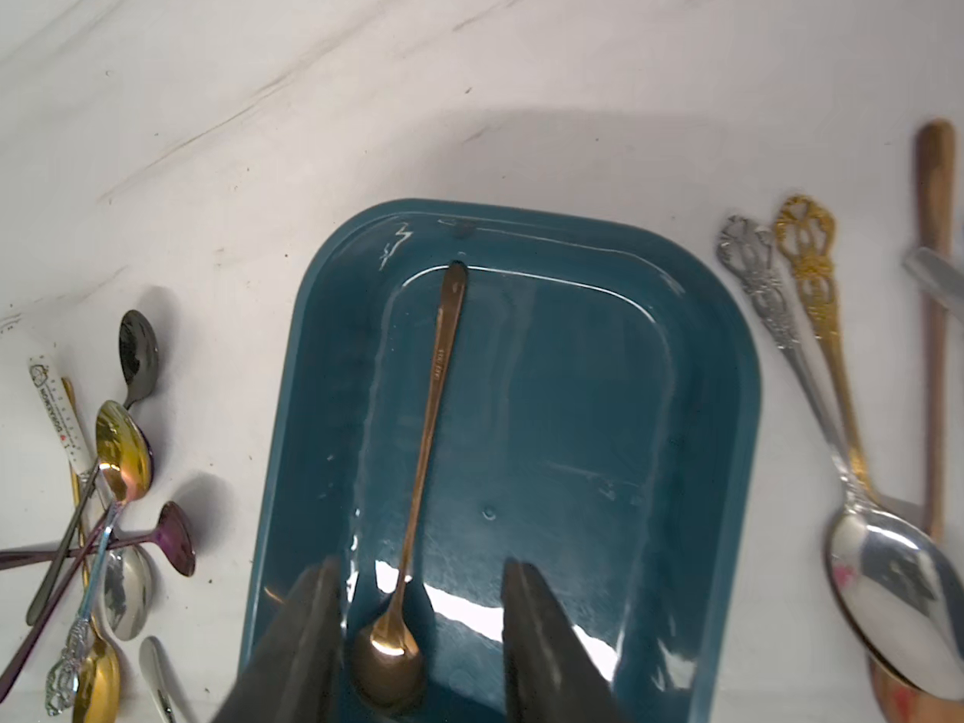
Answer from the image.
If a reach ended at the silver spoon located at [896, 581] instead of the copper spoon handle located at [457, 277], which way must the arm go to fix it, left or right?
[A] right [B] left
Answer:
[B]
Would moving the copper spoon handle located at [457, 277] a bit to the left, as the camera sees it, bring it sideways closer to the silver spoon located at [896, 581]?
[A] no [B] yes
Answer:
[A]
With a dark bar growing down from the image's top, would the copper spoon handle located at [457, 277] stay uncovered longer than the silver spoon located at [896, 581]?
[A] no [B] yes
Answer:
[A]
